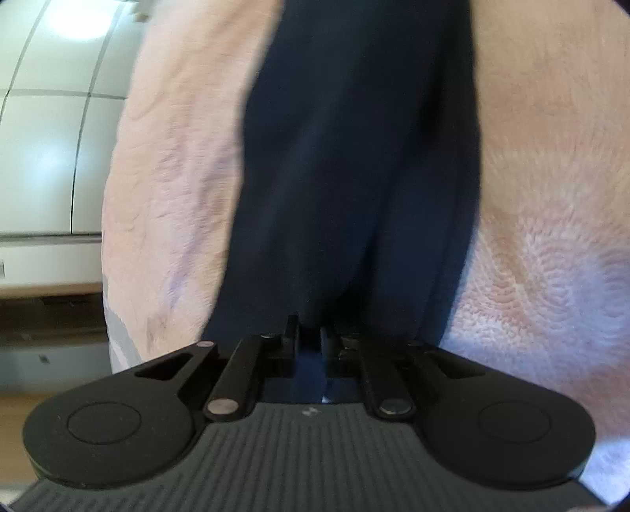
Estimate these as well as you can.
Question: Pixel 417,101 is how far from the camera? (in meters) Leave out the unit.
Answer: 0.108

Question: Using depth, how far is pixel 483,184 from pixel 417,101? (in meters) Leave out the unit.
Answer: 0.045

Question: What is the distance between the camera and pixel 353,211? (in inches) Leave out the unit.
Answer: 5.1

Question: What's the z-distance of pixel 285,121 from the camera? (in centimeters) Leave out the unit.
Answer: 16.4

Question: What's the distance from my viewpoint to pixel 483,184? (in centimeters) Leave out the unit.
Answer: 9.7

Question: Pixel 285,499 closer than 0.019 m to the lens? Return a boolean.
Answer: false

